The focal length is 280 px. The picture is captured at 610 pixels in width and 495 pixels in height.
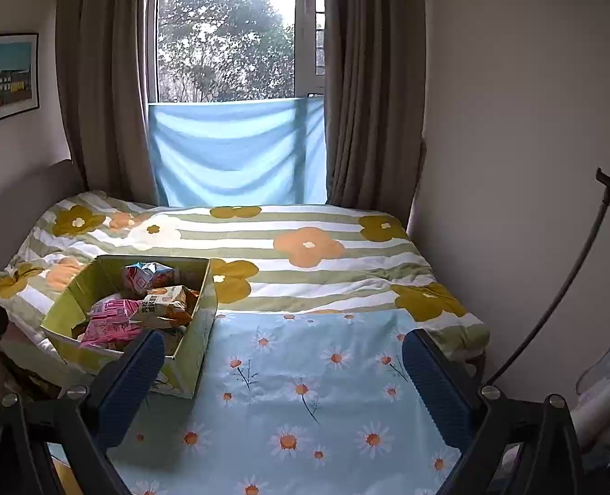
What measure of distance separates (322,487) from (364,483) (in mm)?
60

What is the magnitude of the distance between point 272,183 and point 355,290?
0.983m

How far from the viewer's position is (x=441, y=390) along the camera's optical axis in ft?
0.265

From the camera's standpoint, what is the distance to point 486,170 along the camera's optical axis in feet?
2.804

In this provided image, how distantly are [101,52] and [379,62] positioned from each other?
60.38 inches

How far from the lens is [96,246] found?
102.5cm

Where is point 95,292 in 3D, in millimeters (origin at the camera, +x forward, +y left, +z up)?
(507, 473, -103)

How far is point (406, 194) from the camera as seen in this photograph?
148.5cm

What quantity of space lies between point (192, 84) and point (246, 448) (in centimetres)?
173.1

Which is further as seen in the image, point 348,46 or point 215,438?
point 348,46

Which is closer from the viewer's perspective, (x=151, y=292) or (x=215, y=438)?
(x=215, y=438)

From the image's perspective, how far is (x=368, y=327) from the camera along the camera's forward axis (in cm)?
56.6

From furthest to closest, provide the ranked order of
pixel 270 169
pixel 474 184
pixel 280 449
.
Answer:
pixel 270 169, pixel 474 184, pixel 280 449

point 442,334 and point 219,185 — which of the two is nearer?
point 442,334

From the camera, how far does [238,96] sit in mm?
1441

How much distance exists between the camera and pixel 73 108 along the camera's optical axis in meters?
1.098

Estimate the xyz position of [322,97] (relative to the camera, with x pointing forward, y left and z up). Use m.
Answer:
(1.444, -0.115, 0.855)

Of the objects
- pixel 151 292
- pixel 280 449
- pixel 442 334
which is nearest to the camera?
pixel 280 449

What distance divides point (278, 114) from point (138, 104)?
0.814 metres

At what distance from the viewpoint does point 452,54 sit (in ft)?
2.966

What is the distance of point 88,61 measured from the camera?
982mm

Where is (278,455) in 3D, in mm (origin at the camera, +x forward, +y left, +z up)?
(326, 31, -300)

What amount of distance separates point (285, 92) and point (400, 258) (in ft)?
3.676
